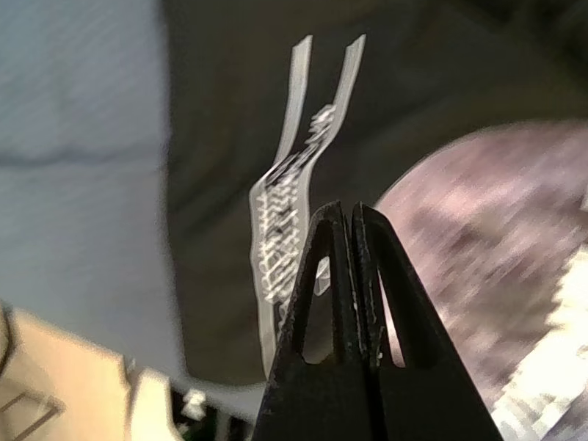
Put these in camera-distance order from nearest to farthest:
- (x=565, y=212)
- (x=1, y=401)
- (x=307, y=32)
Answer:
(x=565, y=212), (x=307, y=32), (x=1, y=401)

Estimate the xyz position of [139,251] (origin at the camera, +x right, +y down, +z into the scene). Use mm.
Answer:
(-104, 21, 324)

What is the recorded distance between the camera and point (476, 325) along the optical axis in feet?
0.46

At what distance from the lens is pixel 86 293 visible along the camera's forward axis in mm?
372

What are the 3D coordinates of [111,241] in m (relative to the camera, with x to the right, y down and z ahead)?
(-0.126, 0.014, 0.332)

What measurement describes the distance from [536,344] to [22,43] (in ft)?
1.10

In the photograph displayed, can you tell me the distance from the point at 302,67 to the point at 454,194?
0.340ft

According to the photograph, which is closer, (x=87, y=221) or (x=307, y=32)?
(x=307, y=32)

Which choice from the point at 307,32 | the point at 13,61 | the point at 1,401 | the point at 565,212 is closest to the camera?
the point at 565,212

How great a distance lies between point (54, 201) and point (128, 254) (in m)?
0.07

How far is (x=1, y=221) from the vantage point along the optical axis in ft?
1.24

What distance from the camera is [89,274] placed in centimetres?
36.0

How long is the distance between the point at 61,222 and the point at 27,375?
141.1 cm

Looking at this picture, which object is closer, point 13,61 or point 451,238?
point 451,238

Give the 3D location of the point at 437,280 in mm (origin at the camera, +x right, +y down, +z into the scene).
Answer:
(44, 19, 145)

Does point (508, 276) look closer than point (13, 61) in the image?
Yes

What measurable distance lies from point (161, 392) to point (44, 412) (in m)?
0.86

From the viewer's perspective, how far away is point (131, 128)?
287mm

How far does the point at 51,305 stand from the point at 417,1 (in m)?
0.37

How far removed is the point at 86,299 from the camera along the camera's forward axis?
14.80 inches

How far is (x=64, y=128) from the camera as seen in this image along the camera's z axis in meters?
0.31

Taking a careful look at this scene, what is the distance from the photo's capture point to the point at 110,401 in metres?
1.36

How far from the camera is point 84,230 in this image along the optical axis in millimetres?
339
